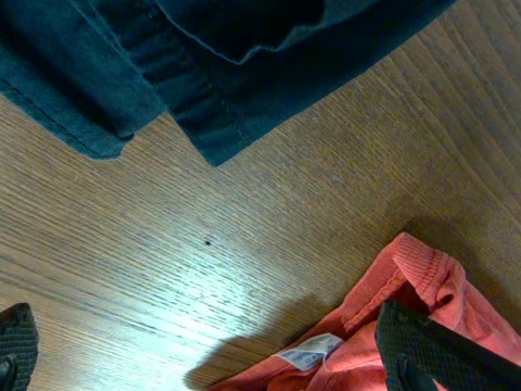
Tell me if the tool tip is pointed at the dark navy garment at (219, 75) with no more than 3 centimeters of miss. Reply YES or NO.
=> NO.
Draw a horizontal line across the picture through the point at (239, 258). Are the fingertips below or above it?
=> Below.
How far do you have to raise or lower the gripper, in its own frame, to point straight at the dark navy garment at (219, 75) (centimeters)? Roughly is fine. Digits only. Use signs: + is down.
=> -6
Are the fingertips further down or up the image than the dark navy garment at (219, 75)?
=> Down.
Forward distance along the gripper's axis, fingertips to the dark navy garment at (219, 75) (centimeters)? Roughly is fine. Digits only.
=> 2
